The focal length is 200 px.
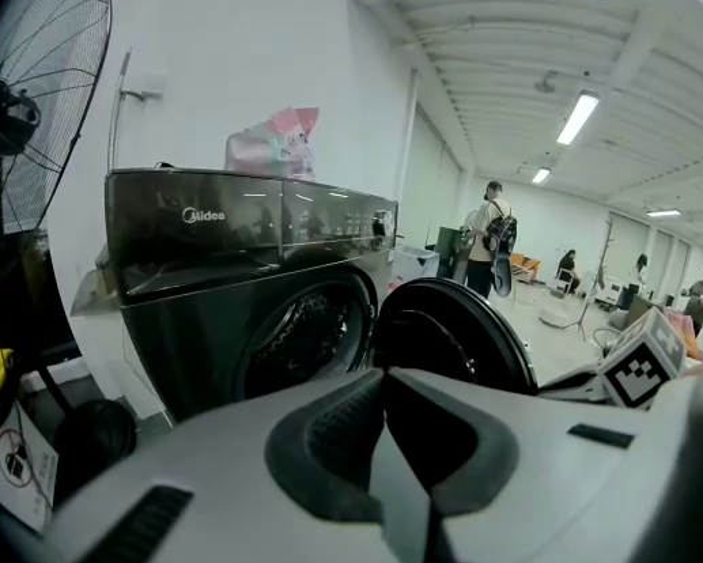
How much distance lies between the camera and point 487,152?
11.121 feet

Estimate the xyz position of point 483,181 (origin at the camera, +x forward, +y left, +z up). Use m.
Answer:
(4.375, -3.438, 2.665)

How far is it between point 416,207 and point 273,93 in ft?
8.080

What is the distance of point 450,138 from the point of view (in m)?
2.908

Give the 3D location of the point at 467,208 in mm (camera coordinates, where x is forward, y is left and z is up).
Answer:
(4636, -2996, 1915)

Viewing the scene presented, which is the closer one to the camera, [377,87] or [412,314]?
[412,314]

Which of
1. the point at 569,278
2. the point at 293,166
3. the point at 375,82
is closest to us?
the point at 293,166

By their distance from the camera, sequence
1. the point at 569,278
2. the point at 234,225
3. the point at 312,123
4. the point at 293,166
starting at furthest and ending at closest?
the point at 569,278 → the point at 312,123 → the point at 293,166 → the point at 234,225

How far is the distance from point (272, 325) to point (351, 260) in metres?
0.194

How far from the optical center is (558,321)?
202.3 cm

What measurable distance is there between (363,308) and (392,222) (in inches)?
9.67

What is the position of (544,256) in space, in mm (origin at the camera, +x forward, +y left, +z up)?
(3665, -4654, 569)

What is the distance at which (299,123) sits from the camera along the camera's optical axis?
0.335 m

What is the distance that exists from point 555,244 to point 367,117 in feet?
17.222

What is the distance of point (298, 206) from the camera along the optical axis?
28.8cm

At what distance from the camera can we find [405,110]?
1621 millimetres

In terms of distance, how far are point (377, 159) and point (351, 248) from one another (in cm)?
150.8

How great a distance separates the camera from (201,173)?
0.184 m

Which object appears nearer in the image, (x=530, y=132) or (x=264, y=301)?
(x=264, y=301)

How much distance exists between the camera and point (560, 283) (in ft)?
10.380

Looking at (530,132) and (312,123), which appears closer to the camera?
(312,123)

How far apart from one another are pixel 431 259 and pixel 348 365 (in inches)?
53.98

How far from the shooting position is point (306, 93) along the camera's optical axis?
87.2 centimetres
